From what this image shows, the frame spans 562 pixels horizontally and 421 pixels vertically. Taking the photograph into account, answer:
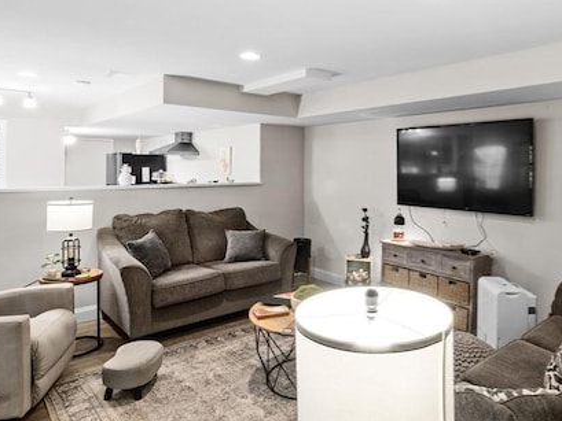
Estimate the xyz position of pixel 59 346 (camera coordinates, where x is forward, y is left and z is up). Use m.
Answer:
(2.97, 1.39, -0.86)

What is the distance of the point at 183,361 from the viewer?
3.38 m

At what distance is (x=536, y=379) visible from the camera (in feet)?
6.14

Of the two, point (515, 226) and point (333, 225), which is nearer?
point (515, 226)

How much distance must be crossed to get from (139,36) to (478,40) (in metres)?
2.32

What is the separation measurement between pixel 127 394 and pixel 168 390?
25 cm

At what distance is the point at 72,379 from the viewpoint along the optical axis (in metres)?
3.19

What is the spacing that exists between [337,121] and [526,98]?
2.35 m

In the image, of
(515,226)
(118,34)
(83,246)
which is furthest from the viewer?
(83,246)

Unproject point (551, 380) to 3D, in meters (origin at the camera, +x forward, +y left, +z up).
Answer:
(1.55, -1.05, -0.66)

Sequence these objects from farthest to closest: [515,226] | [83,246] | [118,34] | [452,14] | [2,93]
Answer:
[2,93], [83,246], [515,226], [118,34], [452,14]

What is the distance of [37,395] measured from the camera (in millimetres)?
2728

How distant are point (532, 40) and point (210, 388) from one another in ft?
10.5

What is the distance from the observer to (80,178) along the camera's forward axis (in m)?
9.21

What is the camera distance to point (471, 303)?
143 inches

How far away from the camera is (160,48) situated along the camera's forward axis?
3.23 m

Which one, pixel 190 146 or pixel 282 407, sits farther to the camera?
pixel 190 146

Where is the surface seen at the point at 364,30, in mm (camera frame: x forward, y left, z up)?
(2652, -551, 1173)

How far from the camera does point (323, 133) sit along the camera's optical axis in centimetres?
567

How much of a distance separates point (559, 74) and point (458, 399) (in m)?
2.48

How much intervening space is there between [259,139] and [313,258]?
1.80 meters

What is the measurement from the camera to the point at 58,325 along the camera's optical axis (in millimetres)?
3017

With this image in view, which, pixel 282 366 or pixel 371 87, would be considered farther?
pixel 371 87
